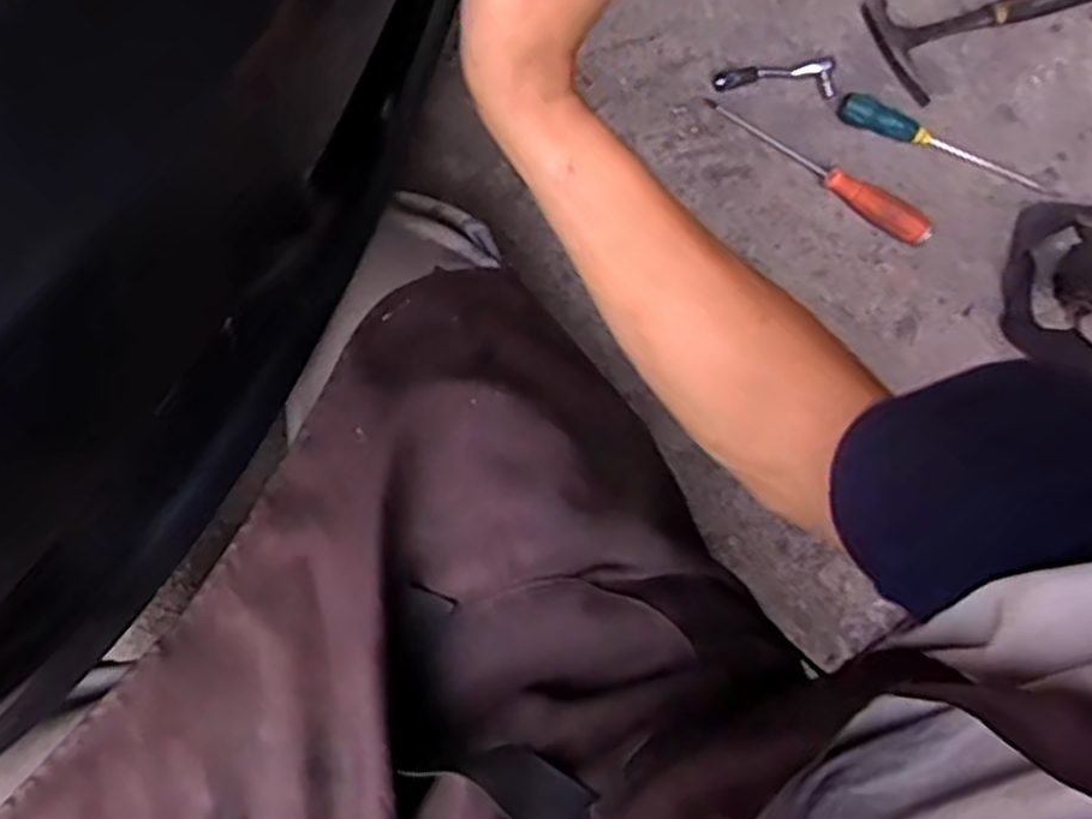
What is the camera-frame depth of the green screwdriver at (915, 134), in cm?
89.9
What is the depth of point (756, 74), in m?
0.911
